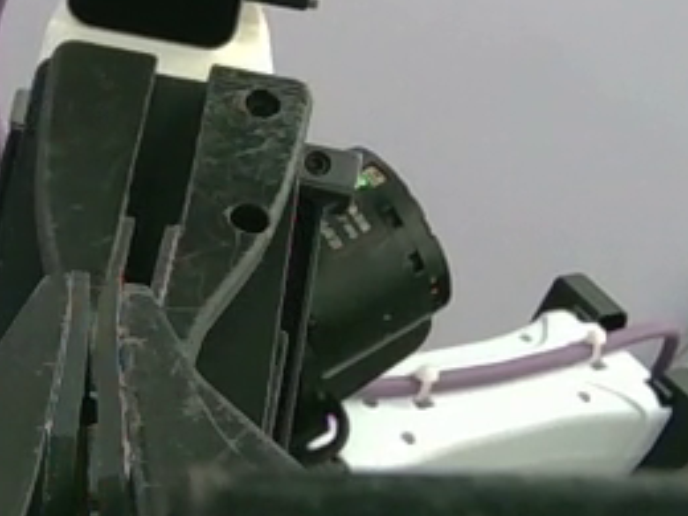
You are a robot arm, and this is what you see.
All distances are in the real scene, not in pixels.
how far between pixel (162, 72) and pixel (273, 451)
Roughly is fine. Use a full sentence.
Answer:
Measured point to point, pixel (162, 72) and pixel (273, 451) are 19 cm apart.
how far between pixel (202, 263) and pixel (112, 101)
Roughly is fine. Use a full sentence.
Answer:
Measured point to point, pixel (202, 263) and pixel (112, 101) are 5 cm apart.
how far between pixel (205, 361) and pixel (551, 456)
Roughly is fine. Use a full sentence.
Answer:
Measured point to point, pixel (205, 361) and pixel (551, 456) are 28 cm apart.
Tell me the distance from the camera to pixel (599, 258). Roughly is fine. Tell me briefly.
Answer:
Pixel (599, 258) sits 81 cm from the camera.
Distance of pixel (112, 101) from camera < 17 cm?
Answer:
no
